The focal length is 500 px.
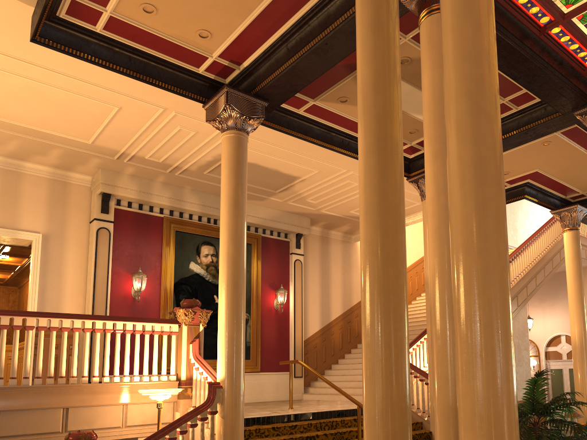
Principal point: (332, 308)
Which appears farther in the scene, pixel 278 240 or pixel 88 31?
pixel 278 240

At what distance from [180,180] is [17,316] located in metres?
5.47

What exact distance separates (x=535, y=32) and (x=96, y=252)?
8.40 metres

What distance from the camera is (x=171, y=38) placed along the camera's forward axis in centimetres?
599

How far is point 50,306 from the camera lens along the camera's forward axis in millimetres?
9588

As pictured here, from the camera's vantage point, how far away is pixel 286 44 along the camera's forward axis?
607 cm

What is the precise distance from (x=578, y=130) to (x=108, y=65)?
740cm

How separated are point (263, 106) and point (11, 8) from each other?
3.01 m

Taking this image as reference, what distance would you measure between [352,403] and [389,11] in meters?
7.82

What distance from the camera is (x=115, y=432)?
21.5ft

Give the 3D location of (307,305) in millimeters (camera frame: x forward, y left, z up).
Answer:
(13724, 696, 101)

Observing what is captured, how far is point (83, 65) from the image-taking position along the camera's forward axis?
6.67m

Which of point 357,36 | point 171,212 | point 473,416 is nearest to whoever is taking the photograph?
point 473,416

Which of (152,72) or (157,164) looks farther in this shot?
(157,164)

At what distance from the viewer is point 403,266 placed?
3671 mm

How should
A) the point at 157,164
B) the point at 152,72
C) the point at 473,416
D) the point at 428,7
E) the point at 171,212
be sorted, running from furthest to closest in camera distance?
1. the point at 171,212
2. the point at 157,164
3. the point at 152,72
4. the point at 428,7
5. the point at 473,416

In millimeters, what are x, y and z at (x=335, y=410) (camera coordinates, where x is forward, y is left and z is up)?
(8679, -75, -1773)

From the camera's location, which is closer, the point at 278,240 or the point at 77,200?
the point at 77,200

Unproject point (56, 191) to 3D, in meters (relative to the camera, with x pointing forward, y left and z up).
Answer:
(9.89, 5.51, 2.32)

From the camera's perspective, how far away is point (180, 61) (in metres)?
6.44

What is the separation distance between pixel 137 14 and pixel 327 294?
9.36m

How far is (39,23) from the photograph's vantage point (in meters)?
5.35

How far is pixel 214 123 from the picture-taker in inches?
268
